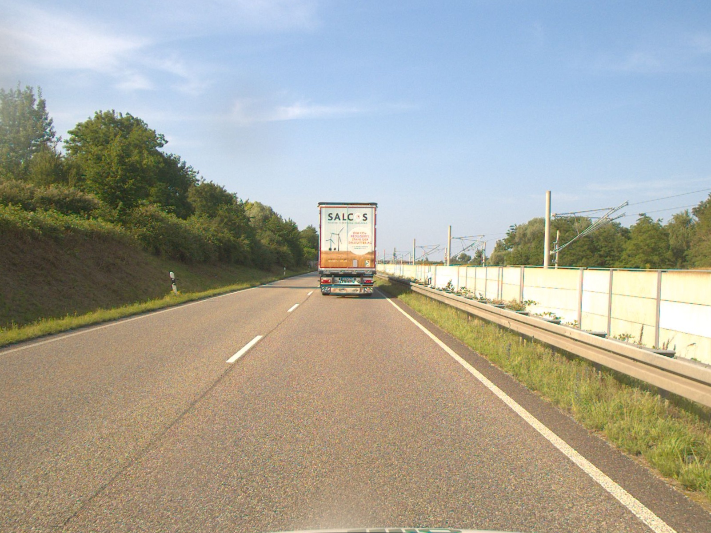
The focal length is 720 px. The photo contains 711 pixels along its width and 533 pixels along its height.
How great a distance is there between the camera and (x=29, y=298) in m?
21.1

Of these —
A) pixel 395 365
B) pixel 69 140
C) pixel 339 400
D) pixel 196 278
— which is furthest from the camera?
pixel 69 140

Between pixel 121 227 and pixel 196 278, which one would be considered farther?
pixel 196 278

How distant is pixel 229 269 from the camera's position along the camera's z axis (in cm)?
6276

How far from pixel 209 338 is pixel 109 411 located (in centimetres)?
697

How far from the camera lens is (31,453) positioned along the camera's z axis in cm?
573

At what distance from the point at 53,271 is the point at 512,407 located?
21.2 m

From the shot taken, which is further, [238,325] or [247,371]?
[238,325]

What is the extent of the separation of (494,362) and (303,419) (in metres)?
4.93

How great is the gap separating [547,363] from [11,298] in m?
15.7

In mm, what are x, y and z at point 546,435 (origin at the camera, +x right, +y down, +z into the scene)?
(1699, 1430, 6368)

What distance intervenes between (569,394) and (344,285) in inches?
1167

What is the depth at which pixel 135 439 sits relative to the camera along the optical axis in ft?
20.3

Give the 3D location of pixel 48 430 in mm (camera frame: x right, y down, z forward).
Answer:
(-2731, 1390, 6438)

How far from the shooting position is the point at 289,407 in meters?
7.63

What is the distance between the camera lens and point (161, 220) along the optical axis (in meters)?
49.3

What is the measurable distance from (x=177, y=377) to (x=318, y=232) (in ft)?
70.1

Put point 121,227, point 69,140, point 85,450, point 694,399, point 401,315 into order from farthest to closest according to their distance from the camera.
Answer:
1. point 69,140
2. point 121,227
3. point 401,315
4. point 694,399
5. point 85,450

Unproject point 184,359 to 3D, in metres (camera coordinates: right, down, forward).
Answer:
(-2.62, 1.37, 11.05)

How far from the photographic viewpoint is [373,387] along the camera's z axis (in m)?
8.83

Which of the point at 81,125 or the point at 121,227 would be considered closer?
the point at 121,227

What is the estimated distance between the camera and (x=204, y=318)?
19.0m

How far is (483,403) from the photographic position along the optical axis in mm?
8002
